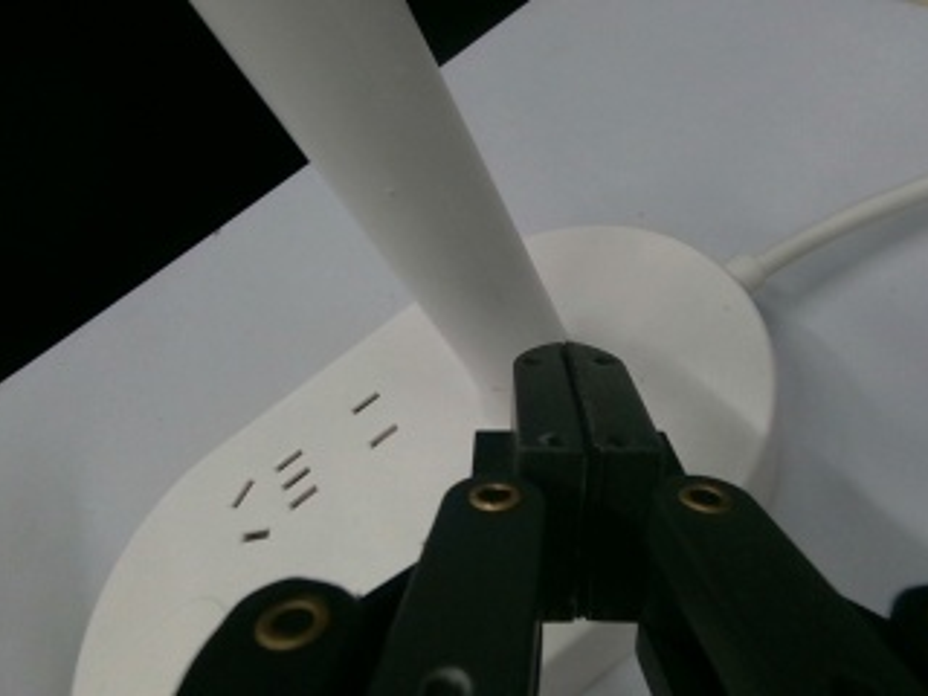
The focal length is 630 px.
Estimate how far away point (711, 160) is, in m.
0.215
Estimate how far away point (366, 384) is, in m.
0.168
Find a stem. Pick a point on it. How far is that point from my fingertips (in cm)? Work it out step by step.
Where the fingertips would meet: at (547, 384), depth ≈ 11.2 cm
Stem: at (392, 160), depth ≈ 8.6 cm
Ahead = object depth - fingertip depth = 8.6 - 11.2 = -2.6 cm
Right of the fingertips ≈ -2.3 cm
Down from the fingertips ≈ -3.2 cm
Total distance = sqrt(ahead^2 + right^2 + down^2) = sqrt((-2.6)^2 + (-2.3)^2 + (-3.2)^2) = 4.7 cm
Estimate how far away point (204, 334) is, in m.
0.261
